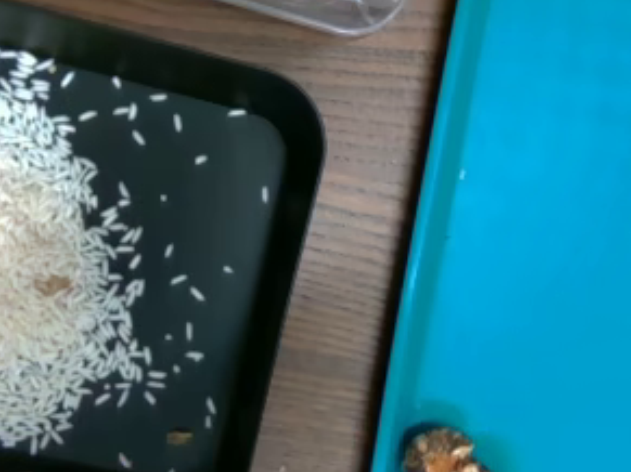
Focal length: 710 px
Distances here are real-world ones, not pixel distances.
distance between pixel (569,55) and pixel (523,392): 14.1 cm.
pixel (326,304) camera distance: 28.0 cm.
measured distance pixel (567,59) to pixel (421,267): 10.4 cm.
pixel (285,63) depth estimate: 27.5 cm.
pixel (567,59) depth value: 28.5 cm.
distance camera to pixel (569,55): 28.5 cm.
pixel (523,392) distance to camera: 28.8 cm.
